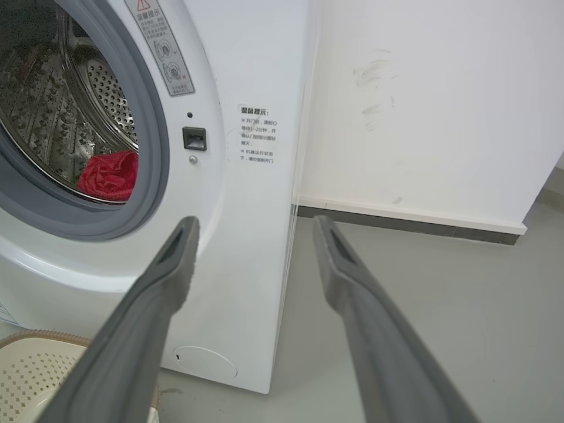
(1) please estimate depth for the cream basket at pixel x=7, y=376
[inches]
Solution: Estimated at 16.2 inches.
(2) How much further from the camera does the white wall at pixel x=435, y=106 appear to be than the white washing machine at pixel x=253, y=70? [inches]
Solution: 21.3 inches more distance.
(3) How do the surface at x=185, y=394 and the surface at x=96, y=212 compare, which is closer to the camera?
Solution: The surface at x=96, y=212 sits closer.
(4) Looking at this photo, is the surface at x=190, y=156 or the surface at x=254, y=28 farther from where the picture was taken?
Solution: The surface at x=190, y=156 is deeper.
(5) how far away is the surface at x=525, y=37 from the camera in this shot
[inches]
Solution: The surface at x=525, y=37 sits about 25.5 inches away.
